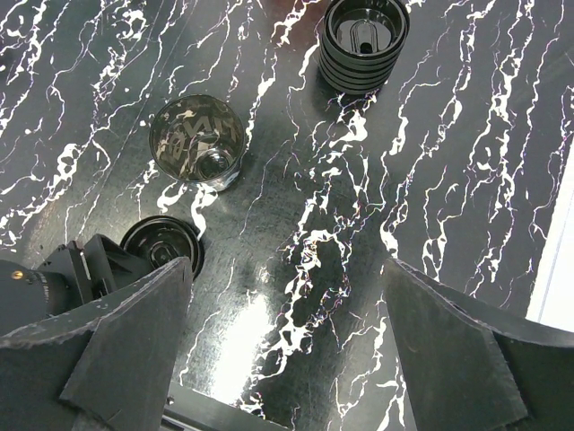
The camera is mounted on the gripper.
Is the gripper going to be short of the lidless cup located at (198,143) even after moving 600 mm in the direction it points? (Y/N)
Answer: N
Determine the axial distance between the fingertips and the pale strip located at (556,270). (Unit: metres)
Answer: 0.135
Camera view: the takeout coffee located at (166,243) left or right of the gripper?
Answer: left
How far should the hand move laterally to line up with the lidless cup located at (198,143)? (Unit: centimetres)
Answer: left by 10.7
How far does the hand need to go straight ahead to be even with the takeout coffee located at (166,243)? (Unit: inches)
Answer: 6.1
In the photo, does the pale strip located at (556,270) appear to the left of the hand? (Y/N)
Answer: N
